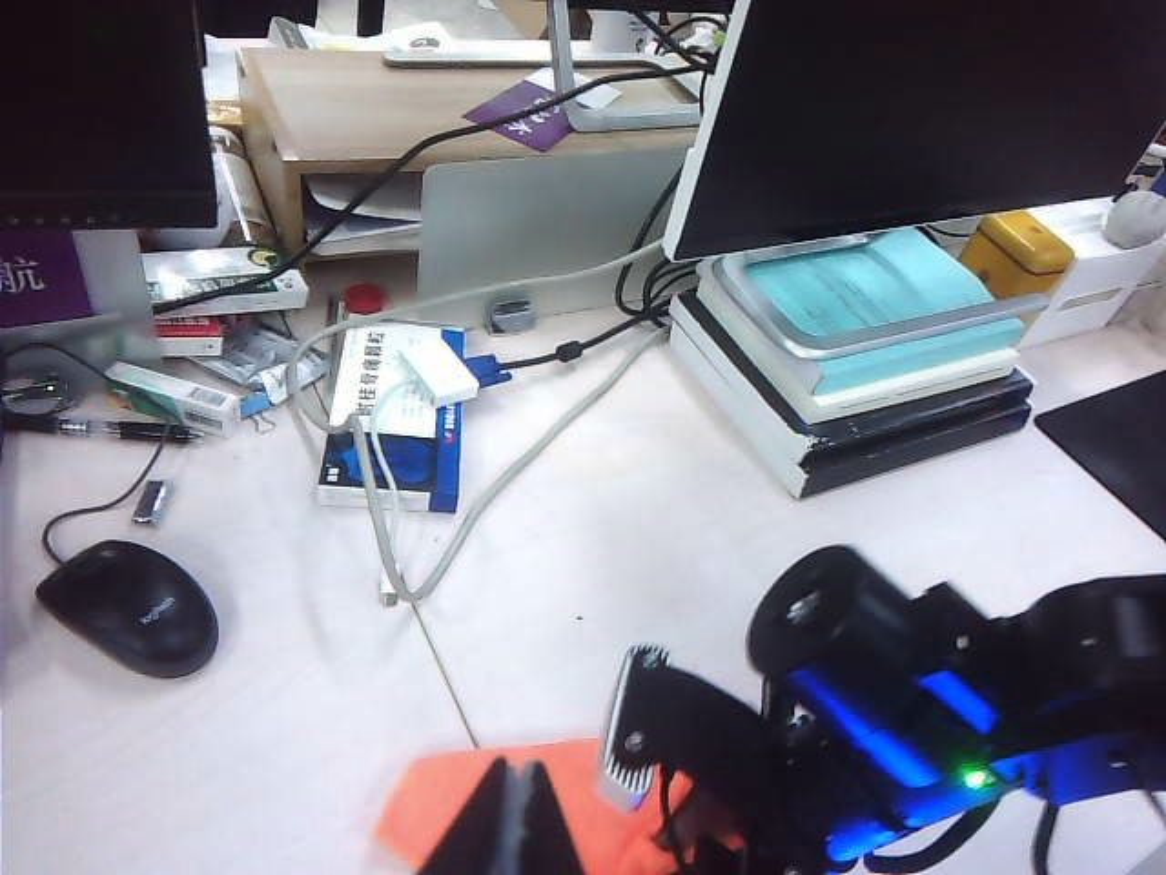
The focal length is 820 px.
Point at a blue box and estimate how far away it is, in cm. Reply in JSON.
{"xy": [392, 454], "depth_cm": 60.2}
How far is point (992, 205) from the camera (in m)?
0.710
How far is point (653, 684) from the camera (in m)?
0.377
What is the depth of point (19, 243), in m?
0.504
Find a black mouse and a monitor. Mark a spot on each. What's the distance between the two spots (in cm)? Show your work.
Black mouse: at (126, 607), depth ≈ 46.8 cm
Monitor: at (930, 112), depth ≈ 58.2 cm
Offset in the image plane ≈ 59.3 cm
Depth offset = 58.2 - 46.8 = 11.4 cm
Distance = sqrt(offset in the image plane^2 + depth offset^2) = sqrt(59.3^2 + 11.4^2) = 60.4 cm
